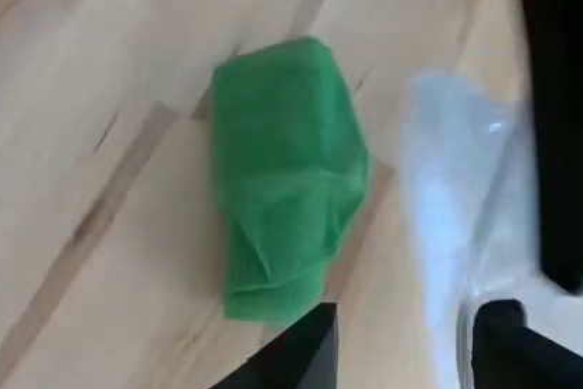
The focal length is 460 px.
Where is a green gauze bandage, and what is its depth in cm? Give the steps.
Location: (292, 156)
Edge pixels: (215, 186), (369, 175)
Span in the image = √((369 − 215)² + (186 − 175)²) = 154 px
Real span ≈ 6.5 cm
Depth = focal length × real span / span in the image = 460 × 6.5 / 154 = 19.4 cm
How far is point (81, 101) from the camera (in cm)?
18.7
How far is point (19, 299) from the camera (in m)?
0.169
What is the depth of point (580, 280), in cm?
8.7
